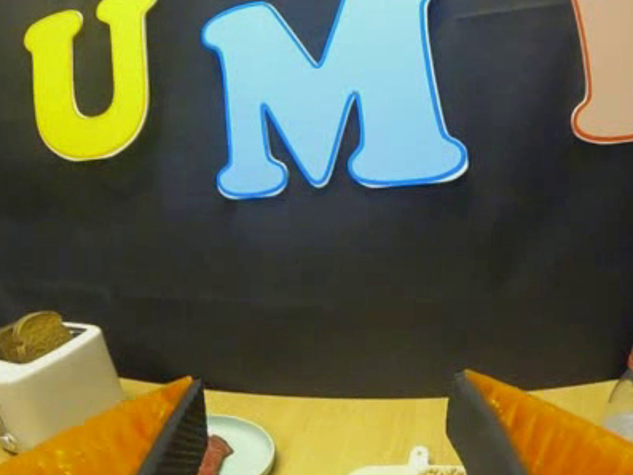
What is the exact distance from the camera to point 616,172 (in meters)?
0.516

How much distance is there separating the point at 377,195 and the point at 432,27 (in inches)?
9.55

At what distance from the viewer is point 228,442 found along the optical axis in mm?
624

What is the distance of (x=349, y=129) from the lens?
61.7 centimetres

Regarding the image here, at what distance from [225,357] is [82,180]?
40.7cm

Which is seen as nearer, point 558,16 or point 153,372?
point 558,16

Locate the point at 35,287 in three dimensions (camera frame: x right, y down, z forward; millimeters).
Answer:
(-544, 129, 893)

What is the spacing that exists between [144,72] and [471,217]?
0.535 metres

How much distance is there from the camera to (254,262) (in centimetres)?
70.9

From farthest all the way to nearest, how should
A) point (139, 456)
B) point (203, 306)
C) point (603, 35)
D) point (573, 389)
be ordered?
1. point (203, 306)
2. point (573, 389)
3. point (603, 35)
4. point (139, 456)

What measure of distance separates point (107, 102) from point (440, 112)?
0.527m

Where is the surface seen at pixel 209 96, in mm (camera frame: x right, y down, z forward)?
(-152, -223, 685)

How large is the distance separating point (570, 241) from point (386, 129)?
0.885ft

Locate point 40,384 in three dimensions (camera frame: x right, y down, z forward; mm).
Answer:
(-350, 228, 568)

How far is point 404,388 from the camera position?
67.7cm

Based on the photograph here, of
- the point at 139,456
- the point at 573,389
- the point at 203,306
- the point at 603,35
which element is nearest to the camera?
the point at 139,456

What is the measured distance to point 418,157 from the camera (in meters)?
0.589

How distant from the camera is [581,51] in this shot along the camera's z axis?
49.3 centimetres

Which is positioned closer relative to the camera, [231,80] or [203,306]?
[231,80]

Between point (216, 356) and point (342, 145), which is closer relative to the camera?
point (342, 145)

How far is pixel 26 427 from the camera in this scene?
545 mm

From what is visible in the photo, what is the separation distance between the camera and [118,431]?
0.118 m

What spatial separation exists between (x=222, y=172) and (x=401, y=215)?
0.842 feet
